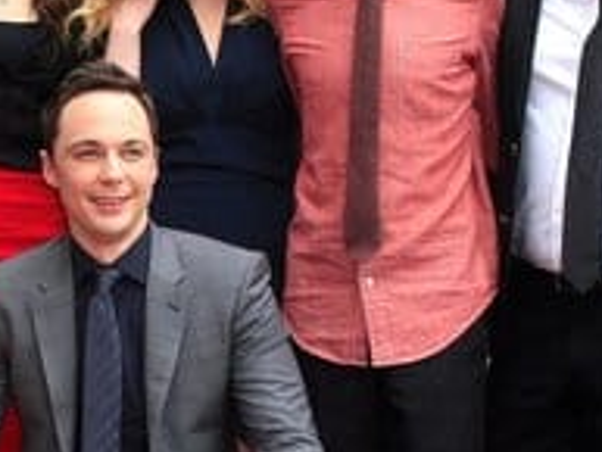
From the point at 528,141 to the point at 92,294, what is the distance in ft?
2.58

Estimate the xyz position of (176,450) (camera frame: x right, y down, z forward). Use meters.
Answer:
(-0.21, 0.38, 3.96)

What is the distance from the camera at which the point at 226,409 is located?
13.2 feet

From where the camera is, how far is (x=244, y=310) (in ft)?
13.0

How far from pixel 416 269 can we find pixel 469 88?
33cm

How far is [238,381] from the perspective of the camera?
3959 millimetres

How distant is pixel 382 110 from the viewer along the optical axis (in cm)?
401

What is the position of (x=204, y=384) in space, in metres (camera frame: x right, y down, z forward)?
(-0.16, 0.27, 3.97)

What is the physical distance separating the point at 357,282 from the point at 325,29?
45cm

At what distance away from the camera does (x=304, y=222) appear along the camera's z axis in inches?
162

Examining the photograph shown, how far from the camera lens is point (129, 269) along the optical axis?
396cm

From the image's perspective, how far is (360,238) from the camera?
13.1 feet

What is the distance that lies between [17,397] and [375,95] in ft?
2.61

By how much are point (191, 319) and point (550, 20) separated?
80cm

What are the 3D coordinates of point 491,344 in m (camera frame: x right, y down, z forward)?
(0.33, 0.21, 4.12)

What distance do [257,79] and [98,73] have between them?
1.16 feet

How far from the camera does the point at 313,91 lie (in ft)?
13.4

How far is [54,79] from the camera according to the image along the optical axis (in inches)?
168
